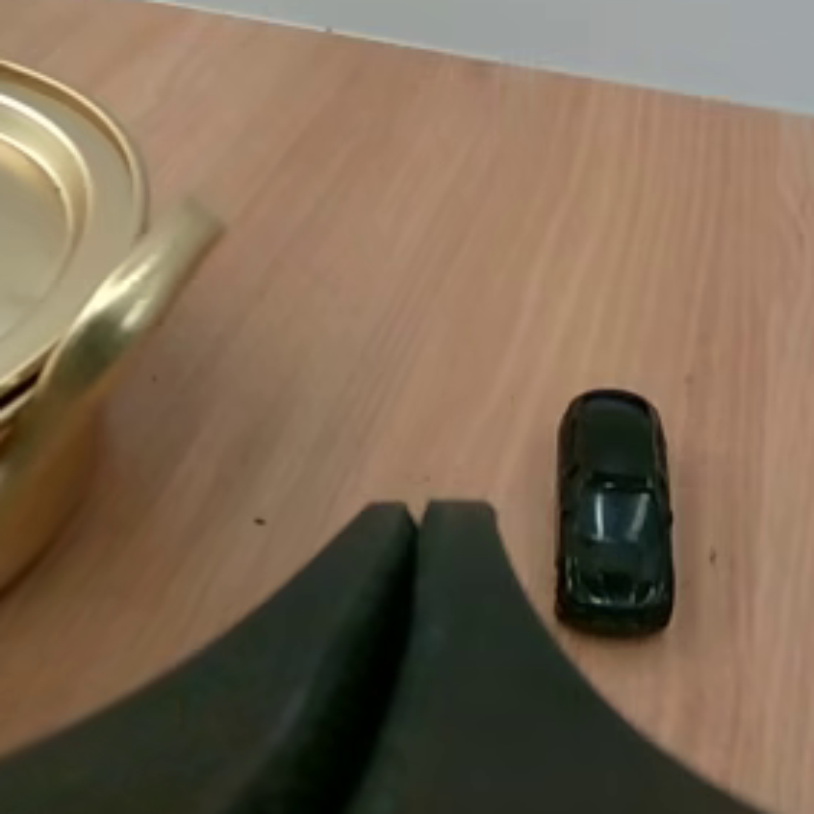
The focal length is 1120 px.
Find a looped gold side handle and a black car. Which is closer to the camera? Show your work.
Looped gold side handle: pixel (151, 278), depth ~ 20.3 cm
Black car: pixel (613, 448), depth ~ 28.0 cm
Comparison: 20.3 < 28.0
Closer to the camera: looped gold side handle
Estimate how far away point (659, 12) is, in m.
0.468
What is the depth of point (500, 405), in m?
0.318
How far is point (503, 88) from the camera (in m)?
0.475
